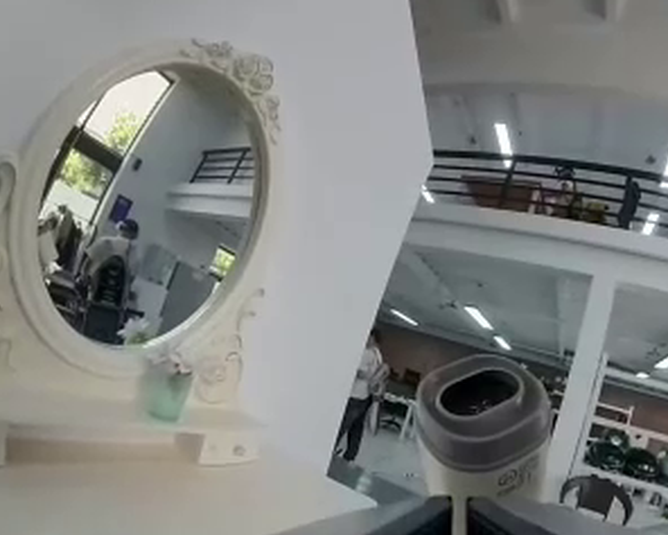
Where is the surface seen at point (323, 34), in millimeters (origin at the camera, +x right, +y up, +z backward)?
(-64, 594, -854)

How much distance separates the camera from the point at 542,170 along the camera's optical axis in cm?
318.9

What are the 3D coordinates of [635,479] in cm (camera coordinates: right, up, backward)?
(206.7, -154.6, -147.7)

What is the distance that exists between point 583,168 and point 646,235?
114.5 centimetres

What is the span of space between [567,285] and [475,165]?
1.737 metres

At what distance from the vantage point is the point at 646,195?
2549 mm

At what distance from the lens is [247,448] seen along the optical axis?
750 millimetres

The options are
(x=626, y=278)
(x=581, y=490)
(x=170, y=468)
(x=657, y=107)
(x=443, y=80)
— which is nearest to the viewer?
(x=170, y=468)

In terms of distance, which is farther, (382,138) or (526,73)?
(526,73)

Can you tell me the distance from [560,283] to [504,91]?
9.112ft

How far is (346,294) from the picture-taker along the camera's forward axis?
117.9 cm

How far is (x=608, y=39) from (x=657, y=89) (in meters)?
0.897

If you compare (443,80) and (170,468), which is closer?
(170,468)

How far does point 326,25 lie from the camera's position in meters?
0.850

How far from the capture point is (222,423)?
74.8 centimetres

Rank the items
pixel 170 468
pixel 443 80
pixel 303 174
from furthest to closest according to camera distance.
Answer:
1. pixel 443 80
2. pixel 303 174
3. pixel 170 468

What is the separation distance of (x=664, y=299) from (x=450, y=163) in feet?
8.981

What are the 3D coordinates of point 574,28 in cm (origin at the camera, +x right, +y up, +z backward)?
(263.3, 323.3, -322.6)

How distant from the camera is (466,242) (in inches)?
120.10

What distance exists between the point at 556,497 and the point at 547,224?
2.337 m

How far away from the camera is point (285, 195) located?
89.6cm

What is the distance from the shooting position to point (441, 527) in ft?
0.258

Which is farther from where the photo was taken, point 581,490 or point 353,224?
point 581,490
